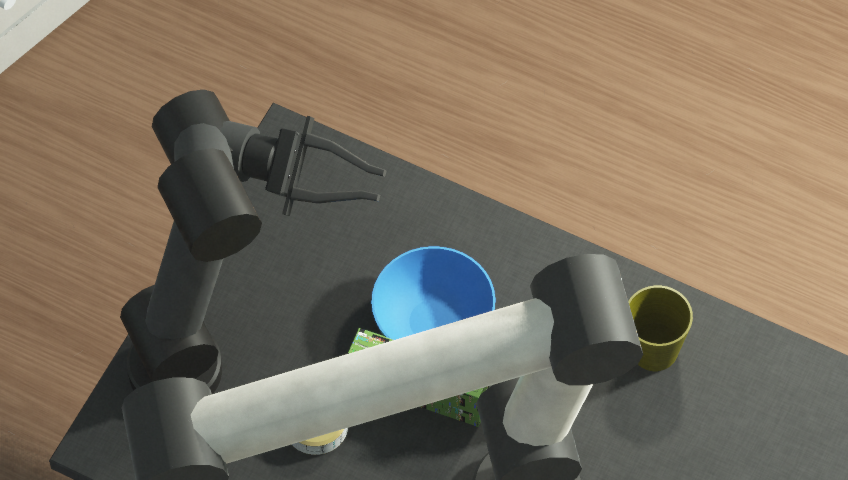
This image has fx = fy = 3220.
The distance of the cup at pixel column 660, row 325 from the bowl at pixel column 429, row 291 is about 0.32 metres.
The camera is separated from the cup at pixel column 660, row 325 by 4.32 metres.
From the look of it, the bowl at pixel column 429, row 291 is 4.36 metres from the camera.
